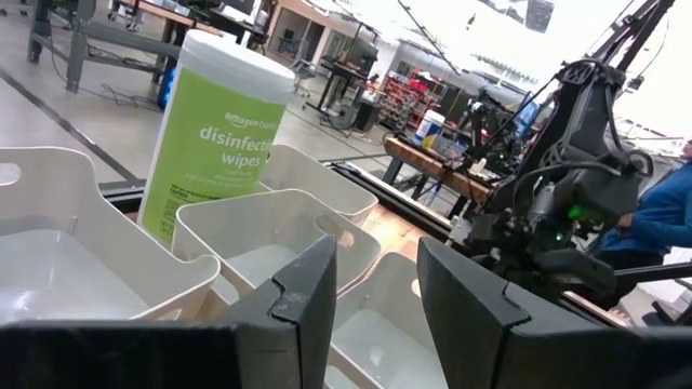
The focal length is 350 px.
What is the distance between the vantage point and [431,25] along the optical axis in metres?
4.743

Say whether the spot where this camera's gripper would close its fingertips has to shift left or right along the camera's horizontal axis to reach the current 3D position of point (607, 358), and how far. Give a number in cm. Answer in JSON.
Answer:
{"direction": "right", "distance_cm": 1.9}

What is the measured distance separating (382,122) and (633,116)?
115.94 inches

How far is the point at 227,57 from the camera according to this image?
289mm

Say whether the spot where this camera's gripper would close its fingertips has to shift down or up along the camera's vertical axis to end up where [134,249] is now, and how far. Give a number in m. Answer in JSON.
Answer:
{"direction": "down", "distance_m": 0.024}

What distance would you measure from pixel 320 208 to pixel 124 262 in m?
0.215

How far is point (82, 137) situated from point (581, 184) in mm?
2698

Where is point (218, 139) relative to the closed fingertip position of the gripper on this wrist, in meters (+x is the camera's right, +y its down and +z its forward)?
(-0.126, -0.071, 0.204)

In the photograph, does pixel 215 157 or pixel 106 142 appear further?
pixel 106 142

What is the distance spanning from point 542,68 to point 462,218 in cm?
456.3

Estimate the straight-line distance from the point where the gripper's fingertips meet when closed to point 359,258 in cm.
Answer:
30.9

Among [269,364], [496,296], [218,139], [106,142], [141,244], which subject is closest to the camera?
[269,364]

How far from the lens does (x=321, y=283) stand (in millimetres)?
75

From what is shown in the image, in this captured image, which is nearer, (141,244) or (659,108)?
(141,244)

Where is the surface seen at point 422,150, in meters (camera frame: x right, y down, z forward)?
(0.418, -0.264, 1.986)

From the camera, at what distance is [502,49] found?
455.8 centimetres

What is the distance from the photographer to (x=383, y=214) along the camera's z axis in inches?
29.70

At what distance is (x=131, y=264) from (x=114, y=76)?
13.725 ft

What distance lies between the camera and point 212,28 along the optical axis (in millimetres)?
3498

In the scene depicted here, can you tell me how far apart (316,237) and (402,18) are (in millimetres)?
5071

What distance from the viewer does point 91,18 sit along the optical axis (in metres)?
2.856

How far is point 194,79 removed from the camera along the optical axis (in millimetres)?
296

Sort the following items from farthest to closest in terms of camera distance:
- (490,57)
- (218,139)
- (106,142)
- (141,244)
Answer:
(490,57) → (106,142) → (218,139) → (141,244)

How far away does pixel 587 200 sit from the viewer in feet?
1.195

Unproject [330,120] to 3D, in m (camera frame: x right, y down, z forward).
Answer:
(-0.257, -1.094, 4.989)

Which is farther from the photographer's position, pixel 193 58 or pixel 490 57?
pixel 490 57

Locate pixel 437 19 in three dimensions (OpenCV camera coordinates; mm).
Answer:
(1204, -2403, 4713)
